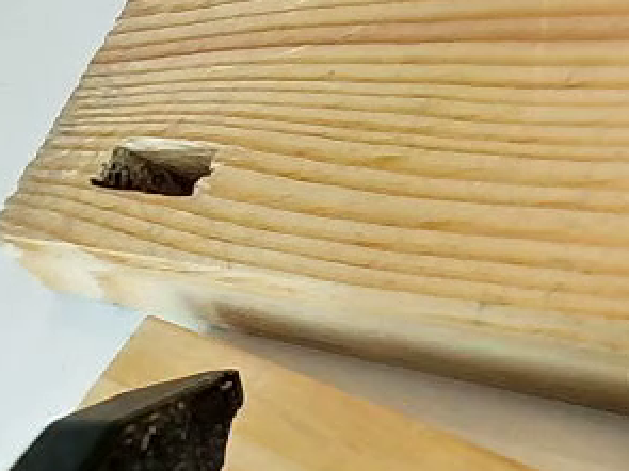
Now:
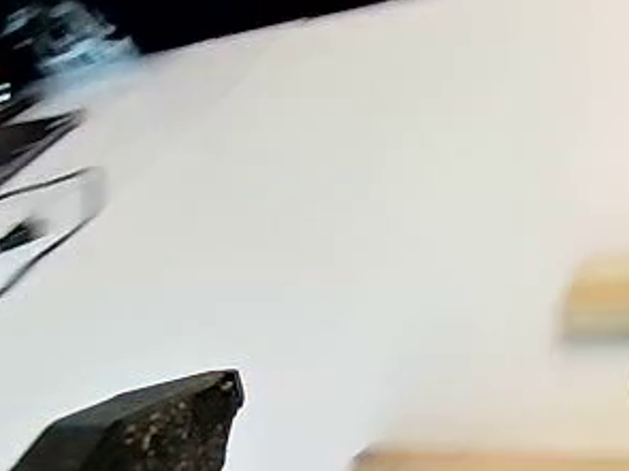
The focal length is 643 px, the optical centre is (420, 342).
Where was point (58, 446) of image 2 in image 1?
on the gripper
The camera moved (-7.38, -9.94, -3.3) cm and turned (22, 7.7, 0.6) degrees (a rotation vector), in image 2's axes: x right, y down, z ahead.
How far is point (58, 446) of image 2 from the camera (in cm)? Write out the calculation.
Same point in image 1: it moves with the camera, so can't triangulate
Depth by eye ≈ 6.7 cm
